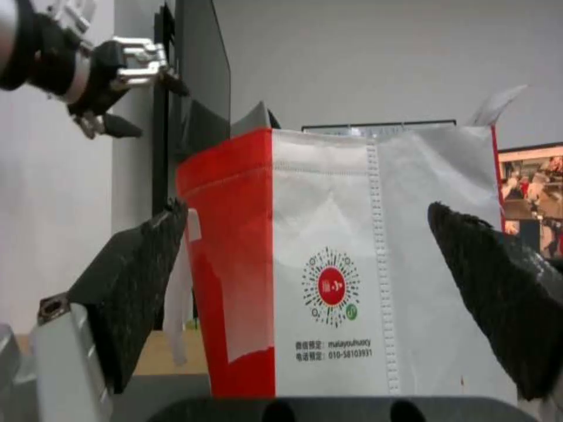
What depth does the camera see the surface at (341, 256) at in cm?
Around 22.8 cm.

Tell me the distance between the camera and the surface at (440, 350). Use cm.
Around 22.3 cm.

Identify the one closer to the camera: the surface at (301, 256) or the surface at (109, 378).
The surface at (109, 378).

What depth would a depth sensor at the camera report for the surface at (195, 99) in cm?
Around 96.2 cm.

please estimate depth for the surface at (322, 27)
Use cm.
Around 222.9 cm.

Depth of the surface at (132, 402) from the viewer in cm?
Around 48.4 cm.

